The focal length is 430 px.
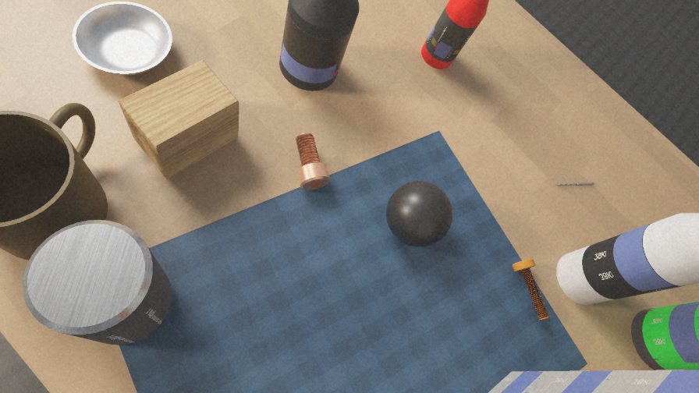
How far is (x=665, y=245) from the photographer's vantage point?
36.5 cm

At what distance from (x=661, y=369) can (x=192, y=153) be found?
540 millimetres

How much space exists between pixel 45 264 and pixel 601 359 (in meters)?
0.517

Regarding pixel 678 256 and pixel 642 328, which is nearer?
pixel 678 256

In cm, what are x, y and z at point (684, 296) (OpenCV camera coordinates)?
(40.6, 12.2, 52.1)

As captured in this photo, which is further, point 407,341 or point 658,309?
point 658,309

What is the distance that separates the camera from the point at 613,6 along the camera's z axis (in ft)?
6.442

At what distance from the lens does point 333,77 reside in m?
0.497

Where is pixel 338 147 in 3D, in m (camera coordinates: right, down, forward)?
(-0.012, -0.054, 0.480)

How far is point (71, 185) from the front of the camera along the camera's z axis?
1.019 feet

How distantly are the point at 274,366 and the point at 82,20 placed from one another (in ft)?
1.282

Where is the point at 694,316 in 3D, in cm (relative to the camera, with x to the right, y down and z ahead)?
(33.8, 11.8, 42.1)

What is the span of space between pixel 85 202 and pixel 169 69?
0.189m

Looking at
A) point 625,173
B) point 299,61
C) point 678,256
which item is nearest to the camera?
point 678,256

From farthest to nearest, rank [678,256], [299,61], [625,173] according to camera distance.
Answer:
1. [625,173]
2. [299,61]
3. [678,256]

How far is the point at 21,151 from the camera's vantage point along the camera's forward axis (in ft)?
1.177

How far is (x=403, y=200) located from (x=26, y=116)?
0.311 meters

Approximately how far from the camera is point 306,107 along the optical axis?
0.489 metres

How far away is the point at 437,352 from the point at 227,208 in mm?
249

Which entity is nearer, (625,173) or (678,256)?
(678,256)

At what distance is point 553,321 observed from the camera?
46.4 centimetres

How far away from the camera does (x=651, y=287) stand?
0.394 metres

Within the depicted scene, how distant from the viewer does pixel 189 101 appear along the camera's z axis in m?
0.381
